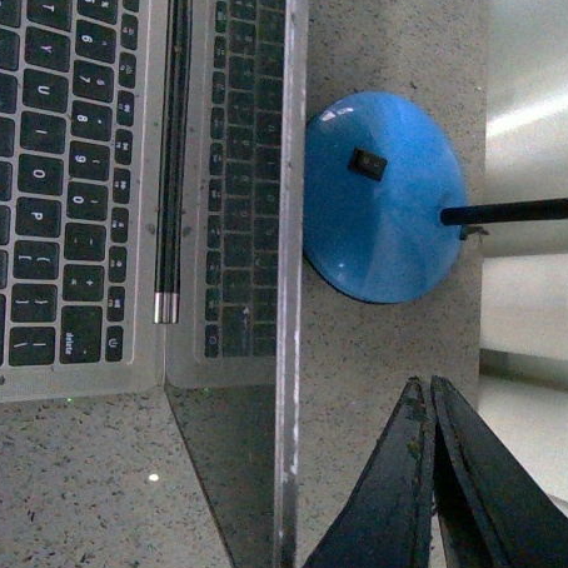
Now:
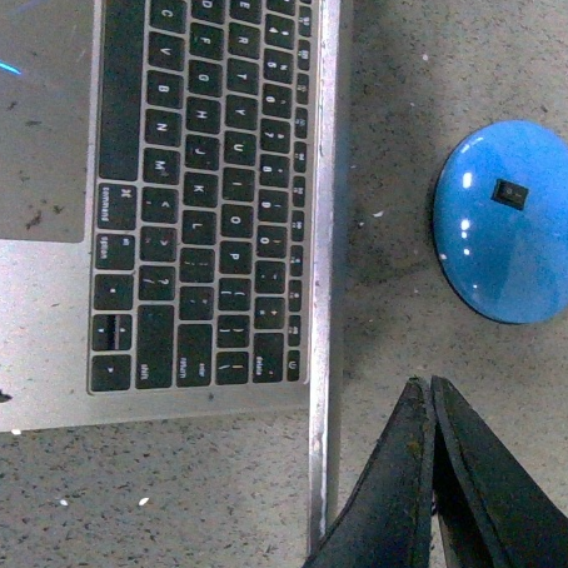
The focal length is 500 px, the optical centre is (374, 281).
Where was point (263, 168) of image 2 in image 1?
[77, 116]
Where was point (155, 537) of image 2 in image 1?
out of view
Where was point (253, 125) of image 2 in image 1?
[64, 66]
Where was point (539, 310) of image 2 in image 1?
[405, 289]
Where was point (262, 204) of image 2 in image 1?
[74, 158]
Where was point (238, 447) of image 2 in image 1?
[43, 440]
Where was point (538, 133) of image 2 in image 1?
[404, 107]
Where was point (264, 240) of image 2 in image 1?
[77, 200]
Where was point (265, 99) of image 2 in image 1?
[81, 37]
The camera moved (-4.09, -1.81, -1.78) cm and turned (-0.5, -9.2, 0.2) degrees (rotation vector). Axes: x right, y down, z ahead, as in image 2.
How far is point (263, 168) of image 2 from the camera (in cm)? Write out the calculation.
In image 1: (77, 116)
Lens distortion: small
Without the rotation = (77, 116) rotated by (0.5, 9.2, -0.2) degrees = (176, 125)
Disparity in x = 176 - 263 = -87 px
Pixels from centre = 176 - 374 = -198 px
Depth = (focal length × move right - pixels from centre × move ahead) / disparity = (500 × (-4.09) - (-198) × (-1.78)) / (-87) = (-2045 - 352.44) / (-87) = -2397.44 / (-87) = 27.6 cm
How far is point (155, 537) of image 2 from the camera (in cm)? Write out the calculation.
In image 1: out of view, so can't triangulate
Depth ≈ 25.0 cm
